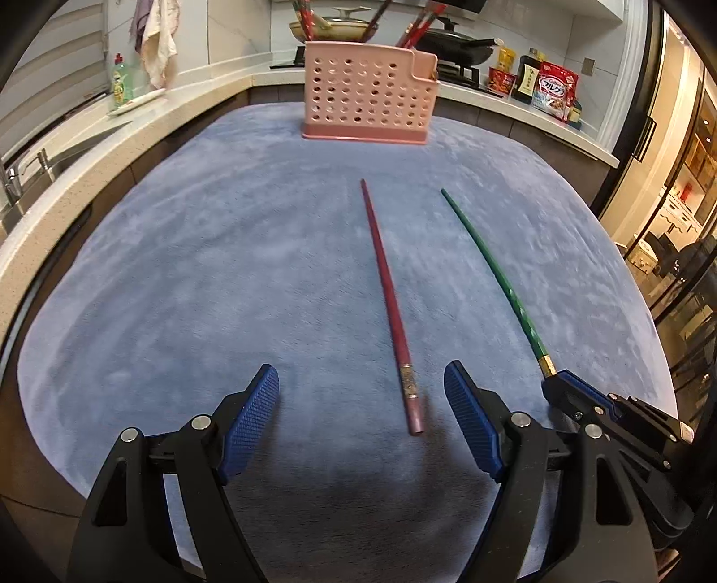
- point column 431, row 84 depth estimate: 28.8 cm
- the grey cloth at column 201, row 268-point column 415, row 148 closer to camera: the grey cloth at column 201, row 268
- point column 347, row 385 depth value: 14.3 cm
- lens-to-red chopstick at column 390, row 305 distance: 17.5 cm
